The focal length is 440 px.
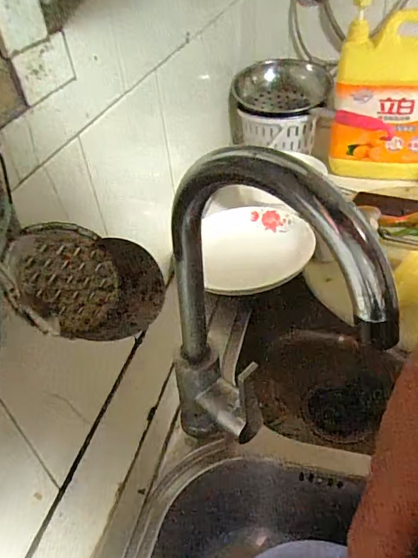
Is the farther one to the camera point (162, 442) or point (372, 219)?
point (372, 219)

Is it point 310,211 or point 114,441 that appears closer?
point 310,211

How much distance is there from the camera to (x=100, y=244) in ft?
1.186

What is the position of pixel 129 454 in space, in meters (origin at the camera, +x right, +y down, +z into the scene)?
(-0.110, 0.242, 0.612)

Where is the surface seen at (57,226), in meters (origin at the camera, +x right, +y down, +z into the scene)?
(-0.119, -0.041, 0.349)

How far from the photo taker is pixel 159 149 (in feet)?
2.469

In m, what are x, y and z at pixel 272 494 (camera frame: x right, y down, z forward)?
(0.080, 0.271, 0.558)

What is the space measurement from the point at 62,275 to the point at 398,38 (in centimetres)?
64.8

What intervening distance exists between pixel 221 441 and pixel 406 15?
672mm

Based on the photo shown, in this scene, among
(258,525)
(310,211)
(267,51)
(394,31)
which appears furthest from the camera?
(267,51)

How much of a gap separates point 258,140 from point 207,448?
1.902ft

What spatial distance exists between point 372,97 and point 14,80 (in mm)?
577

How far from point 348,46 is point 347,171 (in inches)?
7.85

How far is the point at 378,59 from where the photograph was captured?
0.692 m

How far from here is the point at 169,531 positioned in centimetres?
53.0

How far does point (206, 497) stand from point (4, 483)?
0.846 ft

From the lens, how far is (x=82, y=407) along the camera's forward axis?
17.99 inches

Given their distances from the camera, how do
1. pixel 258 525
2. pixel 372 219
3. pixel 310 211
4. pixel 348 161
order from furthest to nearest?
pixel 348 161 > pixel 372 219 > pixel 258 525 > pixel 310 211

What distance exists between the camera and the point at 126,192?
27.13 inches

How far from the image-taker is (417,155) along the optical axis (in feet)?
2.448

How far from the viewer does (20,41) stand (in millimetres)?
314

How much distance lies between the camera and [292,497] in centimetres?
55.7

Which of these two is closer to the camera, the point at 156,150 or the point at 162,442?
the point at 162,442
